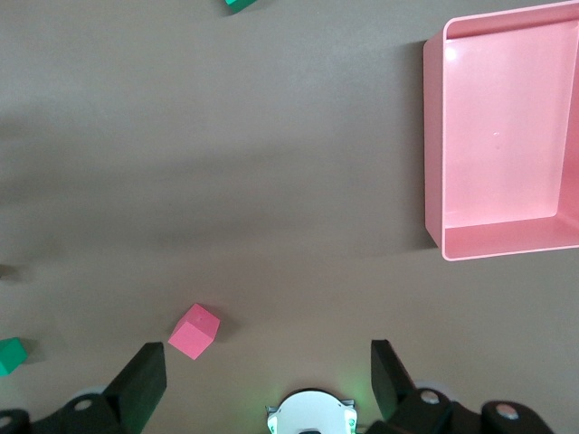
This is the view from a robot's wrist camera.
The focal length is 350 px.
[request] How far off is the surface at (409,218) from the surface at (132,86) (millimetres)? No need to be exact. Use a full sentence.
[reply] The Euclidean distance from the surface at (132,86) to the surface at (409,218) measures 498 millimetres.
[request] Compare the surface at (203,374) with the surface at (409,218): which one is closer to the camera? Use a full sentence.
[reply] Of the surface at (409,218) and the surface at (203,374), the one nearer the lens is the surface at (409,218).
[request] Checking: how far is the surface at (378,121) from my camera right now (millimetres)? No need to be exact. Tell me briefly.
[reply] The depth at the surface at (378,121) is 551 millimetres.
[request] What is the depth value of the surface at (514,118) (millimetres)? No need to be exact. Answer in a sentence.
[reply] The camera's distance to the surface at (514,118) comes out to 545 millimetres.
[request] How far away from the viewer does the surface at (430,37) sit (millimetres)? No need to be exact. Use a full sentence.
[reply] Measured from the camera, the surface at (430,37) is 510 millimetres away.
